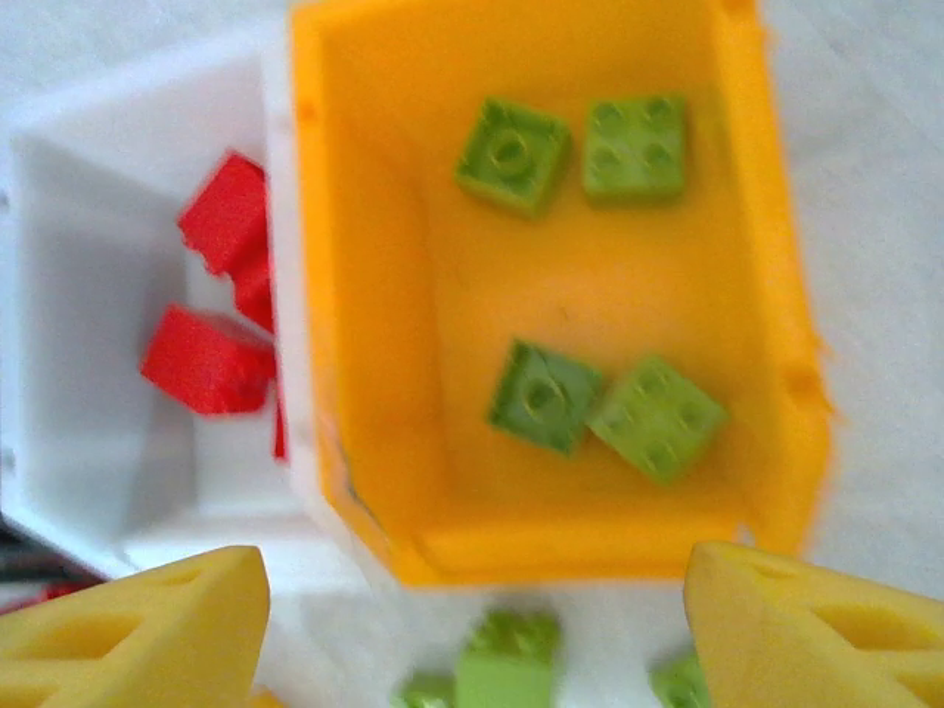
<question>To center the gripper on the orange bin at (356, 295), go left or right?</question>
<answer>left</answer>
<question>Would moving the gripper 2 inches in its pointing direction leave it still before the orange bin at (356, 295)?</question>
<answer>yes</answer>
